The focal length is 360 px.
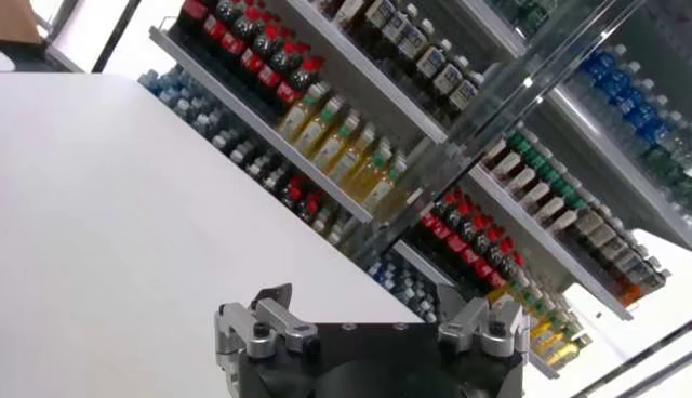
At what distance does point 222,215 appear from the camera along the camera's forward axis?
0.49 meters

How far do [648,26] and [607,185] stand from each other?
583 millimetres

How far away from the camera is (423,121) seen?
1.10 m

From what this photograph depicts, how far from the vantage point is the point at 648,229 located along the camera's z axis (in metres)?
1.48

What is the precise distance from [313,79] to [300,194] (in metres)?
0.38

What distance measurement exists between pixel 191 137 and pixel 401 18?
2.510 feet

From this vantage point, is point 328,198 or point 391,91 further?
point 328,198

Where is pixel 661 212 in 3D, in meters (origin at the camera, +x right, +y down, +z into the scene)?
(1.084, 0.027, 1.216)

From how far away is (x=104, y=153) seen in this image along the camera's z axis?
0.42m

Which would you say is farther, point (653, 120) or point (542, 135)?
point (542, 135)

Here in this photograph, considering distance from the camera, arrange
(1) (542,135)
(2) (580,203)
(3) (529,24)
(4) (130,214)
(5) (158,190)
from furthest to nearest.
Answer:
(1) (542,135), (2) (580,203), (3) (529,24), (5) (158,190), (4) (130,214)

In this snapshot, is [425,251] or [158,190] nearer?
[158,190]

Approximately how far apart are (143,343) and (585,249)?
1.41 metres

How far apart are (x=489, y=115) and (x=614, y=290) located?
0.87m

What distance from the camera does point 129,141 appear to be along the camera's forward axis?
46.7 cm

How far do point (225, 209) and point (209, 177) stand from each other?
6.5 centimetres

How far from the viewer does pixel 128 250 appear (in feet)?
1.14

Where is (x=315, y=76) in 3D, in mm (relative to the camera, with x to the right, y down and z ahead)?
(-102, -422, 1172)

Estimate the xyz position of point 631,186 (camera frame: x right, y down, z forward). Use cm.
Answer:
(96.7, -6.2, 119.5)

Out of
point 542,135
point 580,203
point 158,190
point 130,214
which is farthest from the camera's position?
point 542,135

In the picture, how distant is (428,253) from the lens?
1.27 m

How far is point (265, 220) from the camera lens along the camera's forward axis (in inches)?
22.22

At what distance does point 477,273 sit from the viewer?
126.8cm
